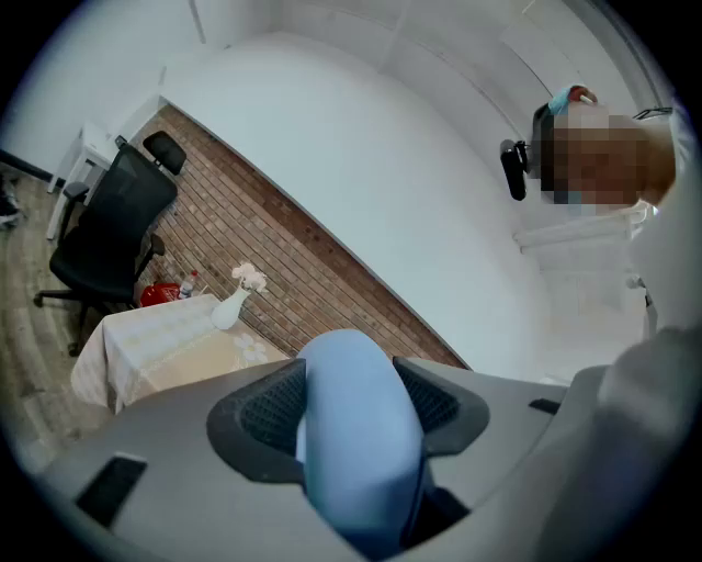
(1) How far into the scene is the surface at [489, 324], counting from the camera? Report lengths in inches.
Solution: Roughly 50.1 in
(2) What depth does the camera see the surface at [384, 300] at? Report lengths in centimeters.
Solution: Roughly 122.4 cm
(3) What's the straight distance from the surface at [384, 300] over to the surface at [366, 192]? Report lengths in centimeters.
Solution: Roughly 77.2 cm
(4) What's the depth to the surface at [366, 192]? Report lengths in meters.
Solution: Roughly 1.014 m
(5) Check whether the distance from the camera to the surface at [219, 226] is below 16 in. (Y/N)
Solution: N
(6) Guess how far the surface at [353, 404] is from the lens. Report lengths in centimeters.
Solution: Roughly 7.9 cm
